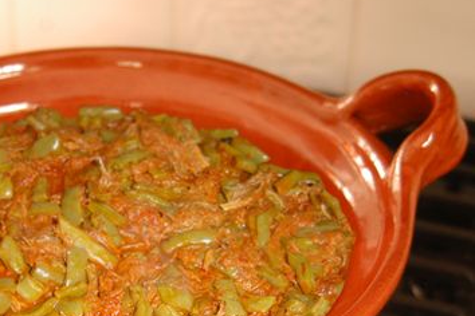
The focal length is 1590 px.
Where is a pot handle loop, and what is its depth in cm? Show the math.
Position in the image: (405, 111)
Edges: (377, 78), (447, 170)
Size in pixels = sqrt((447 - 377)^2 + (170 - 78)^2) = 116 px
Physical size ≈ 6.2 cm
Distance = focal length * physical size / size in pixels = 1590 * 6.2 / 116 = 85.0 cm
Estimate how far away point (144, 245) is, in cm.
82.9
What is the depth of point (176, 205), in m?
0.846
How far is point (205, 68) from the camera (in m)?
0.927
